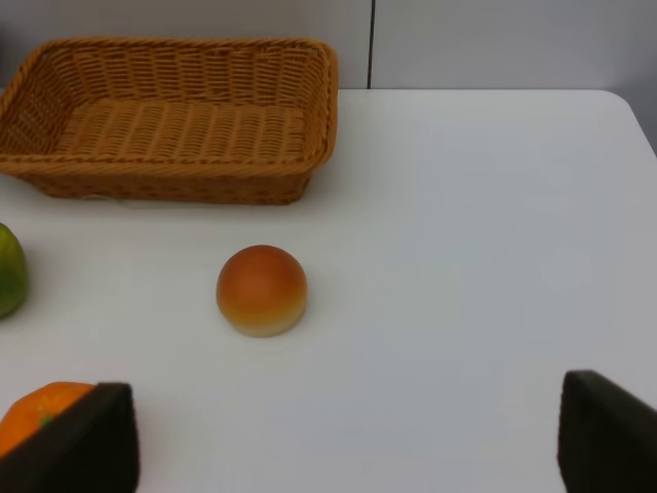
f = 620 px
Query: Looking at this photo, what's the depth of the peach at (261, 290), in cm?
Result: Looks like 40.3 centimetres.
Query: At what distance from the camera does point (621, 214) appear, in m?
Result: It's 0.539 metres away.
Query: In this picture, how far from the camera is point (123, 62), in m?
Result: The camera is 0.587 metres from point (123, 62).
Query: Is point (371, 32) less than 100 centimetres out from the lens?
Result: yes
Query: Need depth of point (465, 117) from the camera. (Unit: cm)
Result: Roughly 62.8 centimetres.
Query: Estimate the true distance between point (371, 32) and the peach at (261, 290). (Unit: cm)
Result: roughly 31.9 centimetres
